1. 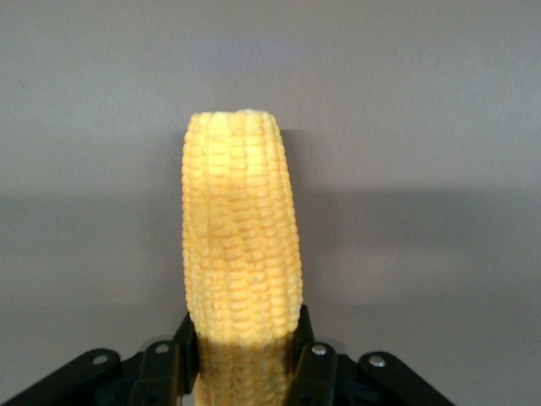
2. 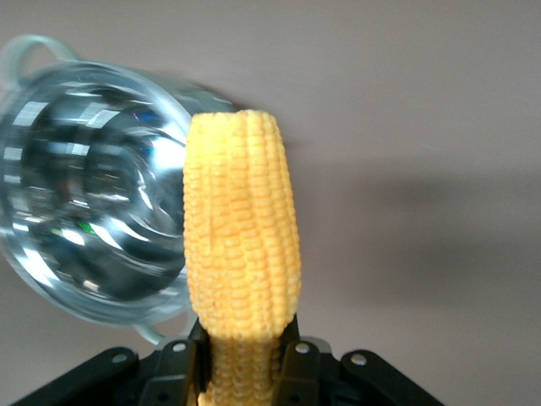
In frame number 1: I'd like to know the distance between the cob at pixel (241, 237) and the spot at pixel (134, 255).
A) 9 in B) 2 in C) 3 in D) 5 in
C
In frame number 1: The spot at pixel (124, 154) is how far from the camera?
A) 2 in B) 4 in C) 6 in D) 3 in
C
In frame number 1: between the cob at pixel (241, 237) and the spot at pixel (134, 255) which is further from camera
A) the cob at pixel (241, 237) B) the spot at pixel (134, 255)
B
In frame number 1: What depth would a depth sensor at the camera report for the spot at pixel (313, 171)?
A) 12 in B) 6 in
B
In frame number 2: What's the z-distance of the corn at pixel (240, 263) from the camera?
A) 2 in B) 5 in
B
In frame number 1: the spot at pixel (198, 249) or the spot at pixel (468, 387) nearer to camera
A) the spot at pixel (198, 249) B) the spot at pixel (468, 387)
A
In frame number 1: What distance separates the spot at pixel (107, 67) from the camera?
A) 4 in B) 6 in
B
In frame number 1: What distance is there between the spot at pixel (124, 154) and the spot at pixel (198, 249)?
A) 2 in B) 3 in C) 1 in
B
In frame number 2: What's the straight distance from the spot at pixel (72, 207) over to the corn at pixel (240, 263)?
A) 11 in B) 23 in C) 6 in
A
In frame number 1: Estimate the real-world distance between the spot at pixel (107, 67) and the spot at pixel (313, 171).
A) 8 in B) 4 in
B
